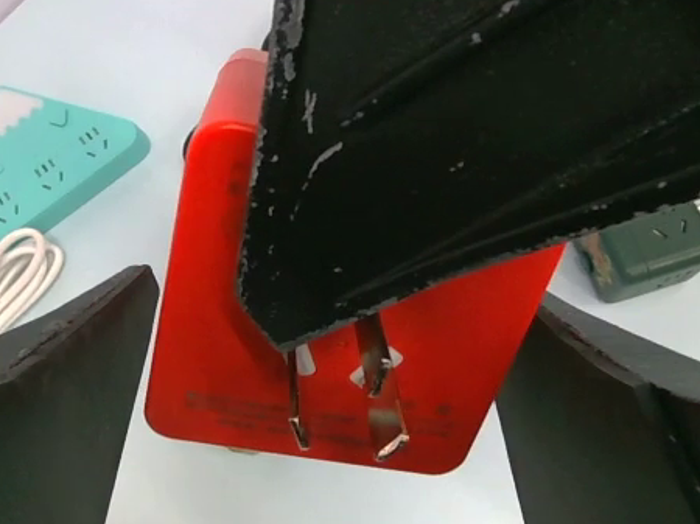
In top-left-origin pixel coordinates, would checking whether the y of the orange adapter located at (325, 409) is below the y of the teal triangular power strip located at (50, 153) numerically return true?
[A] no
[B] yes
[A]
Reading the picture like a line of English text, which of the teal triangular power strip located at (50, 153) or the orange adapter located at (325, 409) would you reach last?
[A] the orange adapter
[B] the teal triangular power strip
[A]
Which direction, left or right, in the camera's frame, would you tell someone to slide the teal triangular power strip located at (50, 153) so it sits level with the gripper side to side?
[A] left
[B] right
[B]
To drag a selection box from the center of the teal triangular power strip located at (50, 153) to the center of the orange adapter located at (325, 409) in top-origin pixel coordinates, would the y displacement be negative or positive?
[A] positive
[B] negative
[A]
